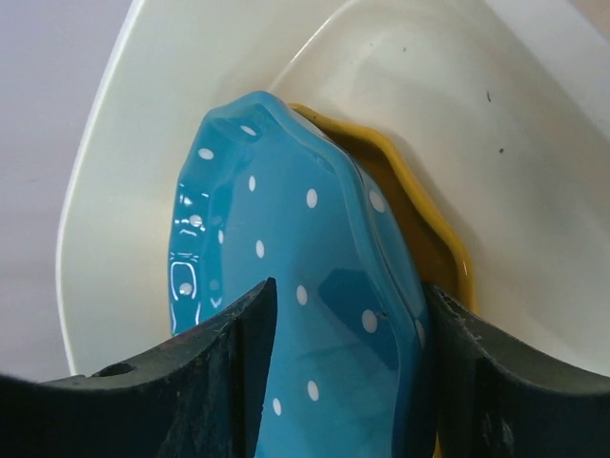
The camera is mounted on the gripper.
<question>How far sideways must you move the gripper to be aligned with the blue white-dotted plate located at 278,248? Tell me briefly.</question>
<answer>About 29 mm left.</answer>
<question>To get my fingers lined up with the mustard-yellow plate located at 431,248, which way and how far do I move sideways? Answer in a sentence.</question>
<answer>It's 31 mm right.</answer>
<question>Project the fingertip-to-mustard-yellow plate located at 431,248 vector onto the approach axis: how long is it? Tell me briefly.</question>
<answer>15 mm from the fingertips.</answer>
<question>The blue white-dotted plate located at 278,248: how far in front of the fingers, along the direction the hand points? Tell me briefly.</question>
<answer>26 mm or so.</answer>
